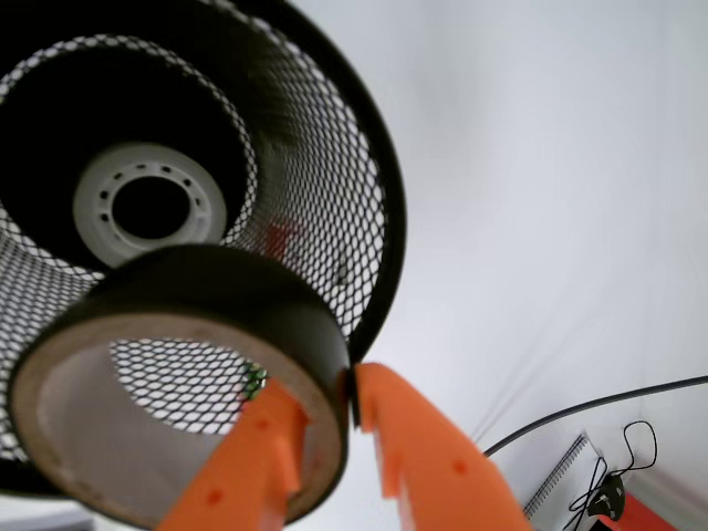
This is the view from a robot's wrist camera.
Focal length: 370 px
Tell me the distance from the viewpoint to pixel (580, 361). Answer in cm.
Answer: 44.1
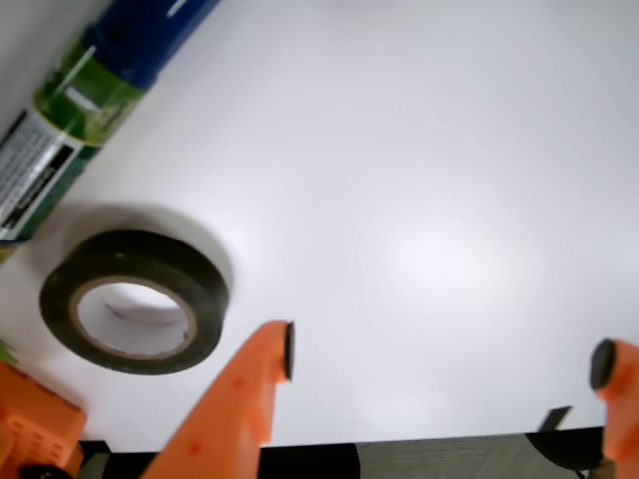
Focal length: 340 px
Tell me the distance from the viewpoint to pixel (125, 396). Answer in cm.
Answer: 17.3
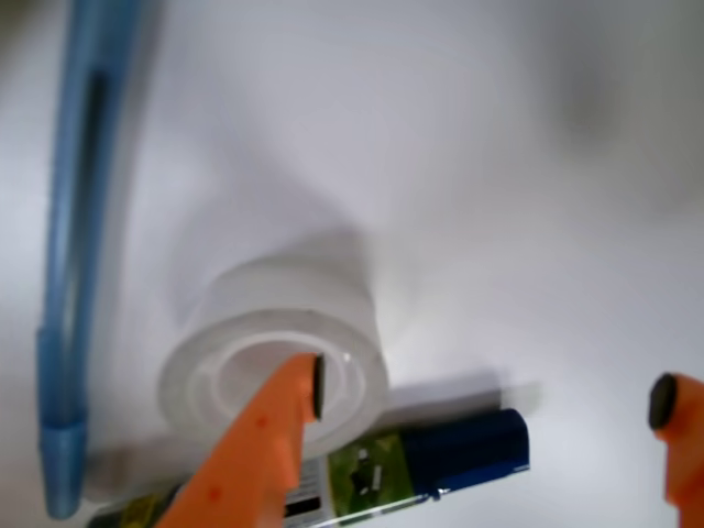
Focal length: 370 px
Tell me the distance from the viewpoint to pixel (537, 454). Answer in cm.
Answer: 13.4
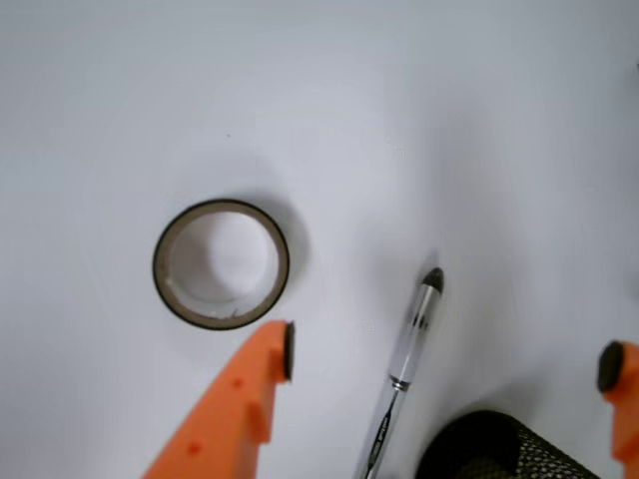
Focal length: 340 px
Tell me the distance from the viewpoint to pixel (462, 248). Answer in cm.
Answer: 18.9
